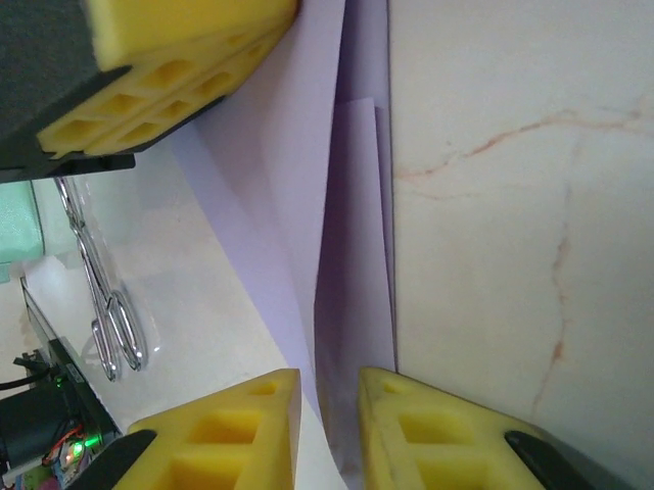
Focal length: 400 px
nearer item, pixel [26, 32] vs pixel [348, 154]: pixel [26, 32]
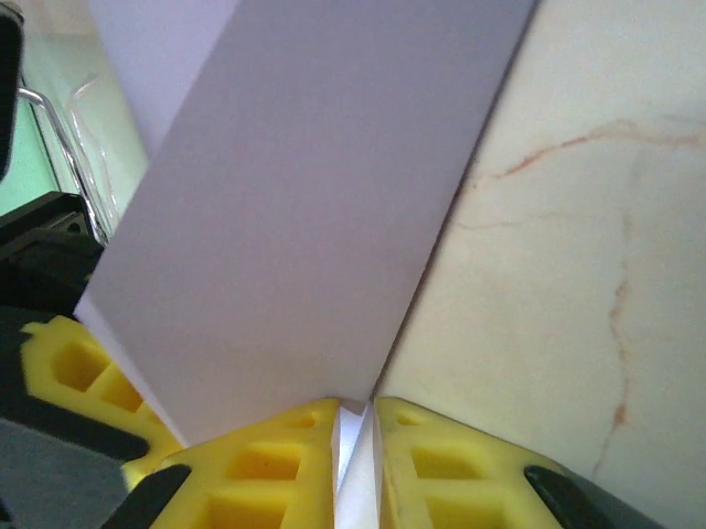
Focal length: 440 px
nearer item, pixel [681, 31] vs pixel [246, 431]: pixel [681, 31]
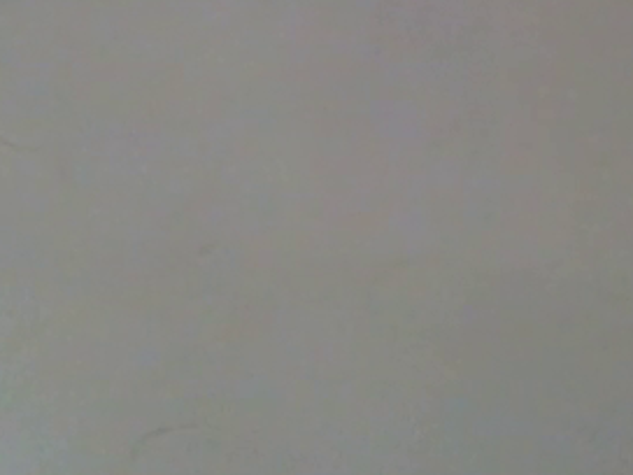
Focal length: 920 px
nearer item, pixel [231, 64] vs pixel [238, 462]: pixel [238, 462]
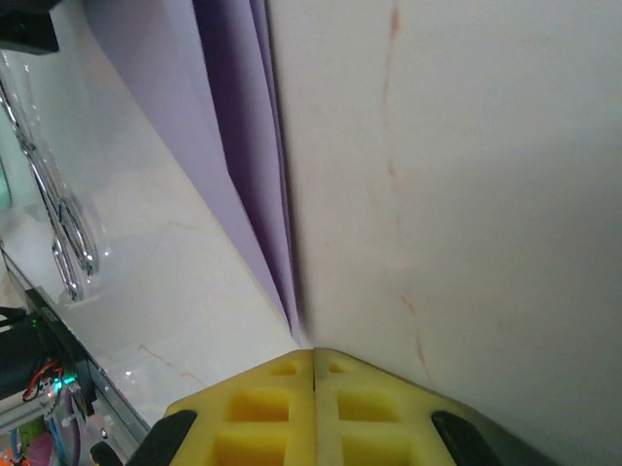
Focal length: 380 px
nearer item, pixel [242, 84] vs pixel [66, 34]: pixel [242, 84]
